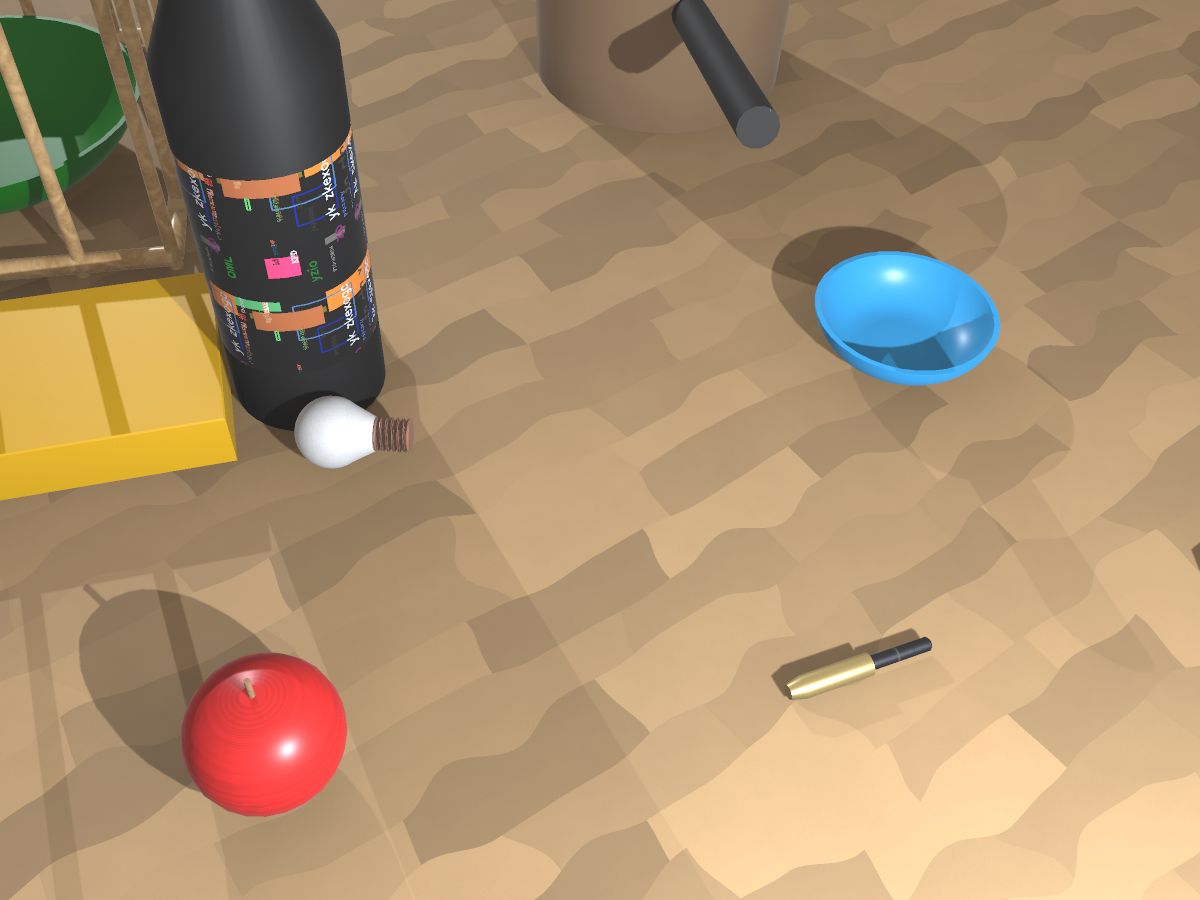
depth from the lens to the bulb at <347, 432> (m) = 0.565
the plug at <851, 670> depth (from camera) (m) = 0.510
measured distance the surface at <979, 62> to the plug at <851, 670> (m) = 0.527
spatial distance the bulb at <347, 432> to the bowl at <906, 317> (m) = 0.310
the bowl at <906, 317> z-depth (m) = 0.667
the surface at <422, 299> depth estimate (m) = 0.669
